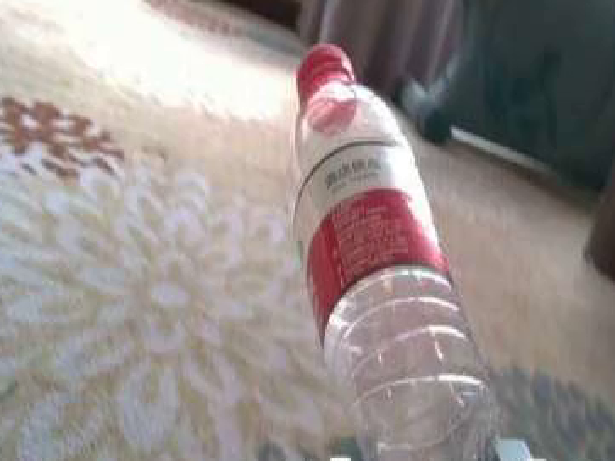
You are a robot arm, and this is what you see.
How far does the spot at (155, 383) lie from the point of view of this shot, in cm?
46.6
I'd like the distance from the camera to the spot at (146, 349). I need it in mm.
496
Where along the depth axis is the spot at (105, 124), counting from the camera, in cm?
86.8
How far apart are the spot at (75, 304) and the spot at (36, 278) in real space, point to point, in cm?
4.1
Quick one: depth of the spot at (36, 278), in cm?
53.2
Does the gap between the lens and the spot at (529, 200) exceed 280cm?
no
